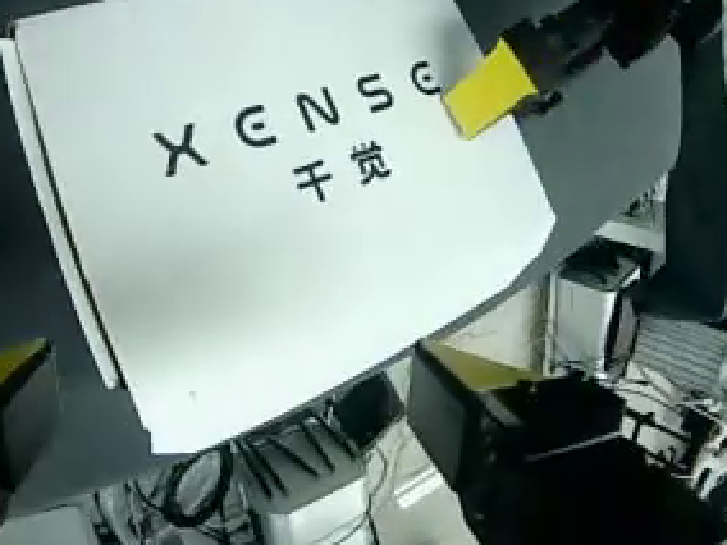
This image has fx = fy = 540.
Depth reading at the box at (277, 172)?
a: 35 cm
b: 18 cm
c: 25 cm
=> b
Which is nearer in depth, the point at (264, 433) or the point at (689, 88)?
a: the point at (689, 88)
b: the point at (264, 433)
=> a
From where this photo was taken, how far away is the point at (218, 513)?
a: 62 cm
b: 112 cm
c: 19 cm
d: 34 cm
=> b
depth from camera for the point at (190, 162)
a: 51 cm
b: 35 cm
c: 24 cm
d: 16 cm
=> d
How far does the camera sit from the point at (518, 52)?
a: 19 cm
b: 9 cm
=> a
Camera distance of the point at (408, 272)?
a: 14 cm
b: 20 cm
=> b
